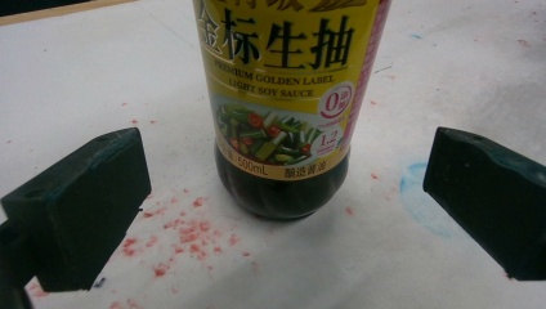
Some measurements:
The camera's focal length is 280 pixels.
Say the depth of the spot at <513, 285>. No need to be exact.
17 centimetres
